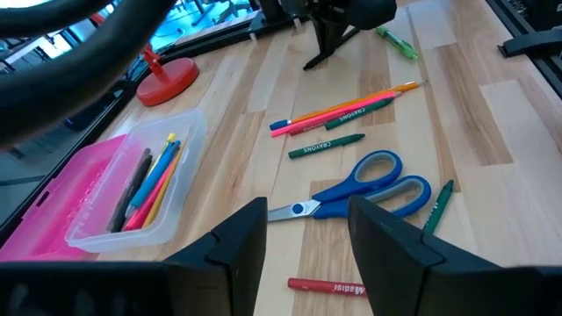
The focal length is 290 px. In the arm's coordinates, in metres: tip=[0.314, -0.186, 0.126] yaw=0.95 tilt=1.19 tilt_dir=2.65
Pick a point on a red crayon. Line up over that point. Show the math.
Red crayon: at (314, 285)
Going straight down, the gripper lands: below the picture
Offset right in the picture ≈ -0.028 m
Offset up in the picture ≈ 0.028 m
Picture right, in the arm's axes = (cos(yaw), sin(yaw)) = (cos(0.95), sin(0.95)) = (0.582, 0.813)
Picture up, in the arm's axes = (-sin(yaw), cos(yaw)) = (-0.813, 0.582)
Move = offset right * picture right + offset up * picture up = -0.028 * (0.582, 0.813) + 0.028 * (-0.813, 0.582) = (-0.039, -0.006) m
Target = tip + move = (0.314, -0.186) + (-0.039, -0.006) = (0.275, -0.192) m
Length of the move = sqrt((-0.039)^2 + (-0.006)^2) = 0.039 m
Lined up before moving (within 0.02 m)? 0.039 >= 0.02, so no
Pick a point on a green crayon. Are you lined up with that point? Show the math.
Green crayon: at (311, 149)
Going straight down, the gripper lands: below the picture
Offset right in the picture ≈ -0.018 m
Offset up in the picture ≈ 0.180 m
Picture right, in the arm's axes = (cos(yaw), sin(yaw)) = (cos(0.95), sin(0.95)) = (0.582, 0.813)
Picture up, in the arm's axes = (-sin(yaw), cos(yaw)) = (-0.813, 0.582)
Move = offset right * picture right + offset up * picture up = -0.018 * (0.582, 0.813) + 0.180 * (-0.813, 0.582) = (-0.157, 0.090) m
Target = tip + move = (0.314, -0.186) + (-0.157, 0.090) = (0.157, -0.096) m
Length of the move = sqrt((-0.157)^2 + 0.090^2) = 0.181 m
Lined up (within 0.02 m)? 0.181 >= 0.02, so no
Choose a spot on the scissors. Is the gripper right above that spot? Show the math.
Scissors: at (327, 206)
Going straight down, the gripper lands: below the picture
Offset right in the picture ≈ -0.008 m
Offset up in the picture ≈ 0.096 m
Picture right, in the arm's axes = (cos(yaw), sin(yaw)) = (cos(0.95), sin(0.95)) = (0.582, 0.813)
Picture up, in the arm's axes = (-sin(yaw), cos(yaw)) = (-0.813, 0.582)
Move = offset right * picture right + offset up * picture up = -0.008 * (0.582, 0.813) + 0.096 * (-0.813, 0.582) = (-0.083, 0.049) m
Target = tip + move = (0.314, -0.186) + (-0.083, 0.049) = (0.231, -0.137) m
Length of the move = sqrt((-0.083)^2 + 0.049^2) = 0.096 m
Lined up (within 0.02 m)? 0.096 >= 0.02, so no
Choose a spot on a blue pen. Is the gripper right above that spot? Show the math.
Blue pen: at (149, 183)
Going straight down, the gripper lands: below the picture
Offset right in the picture ≈ -0.234 m
Offset up in the picture ≈ 0.183 m
Picture right, in the arm's axes = (cos(yaw), sin(yaw)) = (cos(0.95), sin(0.95)) = (0.582, 0.813)
Picture up, in the arm's axes = (-sin(yaw), cos(yaw)) = (-0.813, 0.582)
Move = offset right * picture right + offset up * picture up = -0.234 * (0.582, 0.813) + 0.183 * (-0.813, 0.582) = (-0.285, -0.084) m
Target = tip + move = (0.314, -0.186) + (-0.285, -0.084) = (0.029, -0.270) m
Length of the move = sqrt((-0.285)^2 + (-0.084)^2) = 0.297 m
Lined up (within 0.02 m)? 0.297 >= 0.02, so no
